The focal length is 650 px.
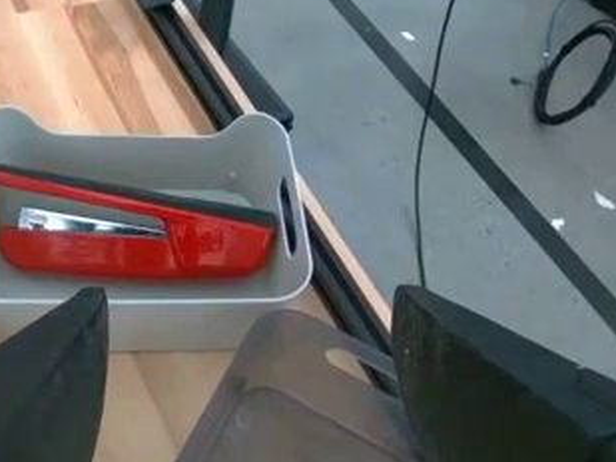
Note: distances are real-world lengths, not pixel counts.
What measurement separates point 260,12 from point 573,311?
3.883 ft

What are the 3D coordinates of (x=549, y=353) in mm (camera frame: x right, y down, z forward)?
(29, 15, 86)

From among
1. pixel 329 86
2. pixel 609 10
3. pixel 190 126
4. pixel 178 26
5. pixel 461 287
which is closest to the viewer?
pixel 190 126

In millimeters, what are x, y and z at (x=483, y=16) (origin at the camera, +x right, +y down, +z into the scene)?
(556, -697, 2183)

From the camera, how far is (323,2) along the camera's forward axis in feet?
6.74

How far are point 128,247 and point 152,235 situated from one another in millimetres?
17

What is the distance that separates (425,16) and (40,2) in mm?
1753

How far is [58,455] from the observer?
7.3cm

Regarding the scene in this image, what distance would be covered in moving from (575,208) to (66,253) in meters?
1.61

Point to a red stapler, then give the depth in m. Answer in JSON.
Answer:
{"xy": [144, 245], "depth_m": 0.392}

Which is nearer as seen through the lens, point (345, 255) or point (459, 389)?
point (459, 389)

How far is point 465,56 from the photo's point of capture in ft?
6.69

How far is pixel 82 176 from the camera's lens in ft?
1.39

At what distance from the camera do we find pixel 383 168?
1.70 meters

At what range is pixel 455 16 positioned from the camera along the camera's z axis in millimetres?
2153

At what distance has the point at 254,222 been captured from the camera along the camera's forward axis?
1.333 ft

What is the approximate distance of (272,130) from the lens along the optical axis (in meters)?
0.41

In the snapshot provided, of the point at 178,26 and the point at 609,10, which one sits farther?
the point at 609,10
